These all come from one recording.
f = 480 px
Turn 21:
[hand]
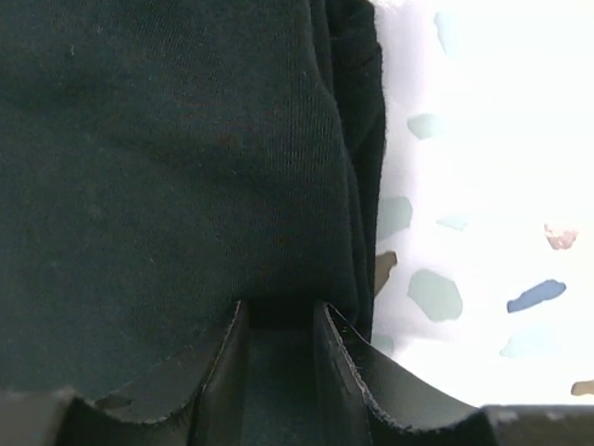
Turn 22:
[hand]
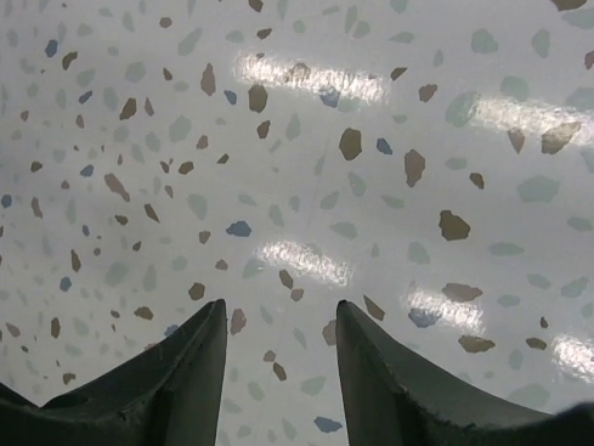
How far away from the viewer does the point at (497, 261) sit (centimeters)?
26.6
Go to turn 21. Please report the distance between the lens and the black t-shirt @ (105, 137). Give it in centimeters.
14.2
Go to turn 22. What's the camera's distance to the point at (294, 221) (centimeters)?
31.4
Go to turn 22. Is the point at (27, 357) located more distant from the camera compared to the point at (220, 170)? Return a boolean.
true
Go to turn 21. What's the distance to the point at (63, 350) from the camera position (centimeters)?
17.5
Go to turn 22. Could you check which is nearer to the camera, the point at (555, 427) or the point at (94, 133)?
point at (555, 427)
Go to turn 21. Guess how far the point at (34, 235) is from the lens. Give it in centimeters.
16.1
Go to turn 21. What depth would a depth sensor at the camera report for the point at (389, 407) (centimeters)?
7.1
